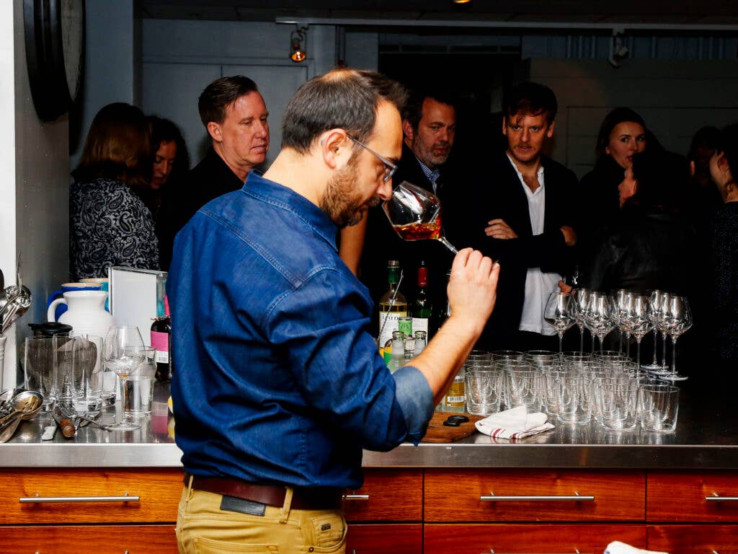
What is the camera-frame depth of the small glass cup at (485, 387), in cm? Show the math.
Edge pixels: (483, 364), (483, 416)
Actual size across the line of sight ≈ 13.6 cm
Size in pixels = 416 - 364 = 52 px
Focal length ≈ 850 px
Depth = focal length · actual size / size in pixels = 850 · 13.6 / 52 = 222.3 cm
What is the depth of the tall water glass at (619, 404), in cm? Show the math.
Edge pixels: (616, 377), (616, 431)
Actual size across the line of sight ≈ 13.4 cm
Size in pixels = 431 - 377 = 54 px
Depth = focal length · actual size / size in pixels = 850 · 13.4 / 54 = 210.9 cm
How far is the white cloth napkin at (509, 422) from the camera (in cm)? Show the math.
Edge pixels: (481, 433), (546, 414)
Actual size across the line of sight ≈ 16.4 cm
Size in pixels = √((546 - 481)² + (433 - 414)²) = 68 px
Depth = focal length · actual size / size in pixels = 850 · 16.4 / 68 = 205.0 cm
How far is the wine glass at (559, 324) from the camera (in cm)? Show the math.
Edge pixels: (553, 291), (561, 352)
Actual size across the line of sight ≈ 18.4 cm
Size in pixels = √((561 - 553)² + (352 - 291)²) = 62 px
Depth = focal length · actual size / size in pixels = 850 · 18.4 / 62 = 252.3 cm
